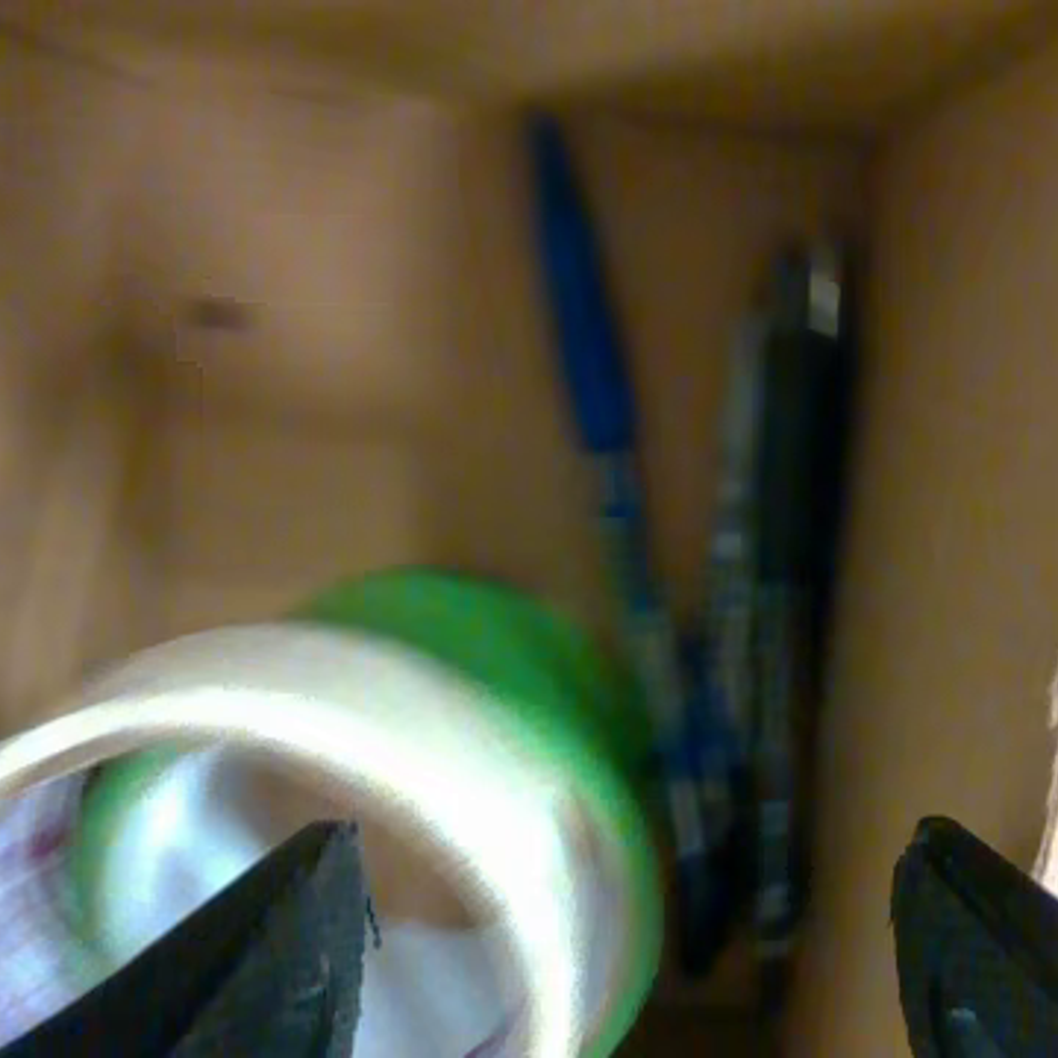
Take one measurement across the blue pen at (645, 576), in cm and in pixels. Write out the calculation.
Actual span ≈ 15.9 cm
Opposite edges: (553, 124), (718, 936)
Apparent span = √((718 - 553)² + (936 - 124)²) = 829 px
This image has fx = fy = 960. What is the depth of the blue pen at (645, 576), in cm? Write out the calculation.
Depth = focal length × actual span / apparent span = 960 × 15.9 / 829 = 18.4 cm
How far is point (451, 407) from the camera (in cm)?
17.9
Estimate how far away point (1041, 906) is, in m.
0.072
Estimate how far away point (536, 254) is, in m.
0.172
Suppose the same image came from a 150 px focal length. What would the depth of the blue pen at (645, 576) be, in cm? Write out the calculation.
Depth = focal length × actual span / apparent span = 150 × 15.9 / 829 = 2.9 cm
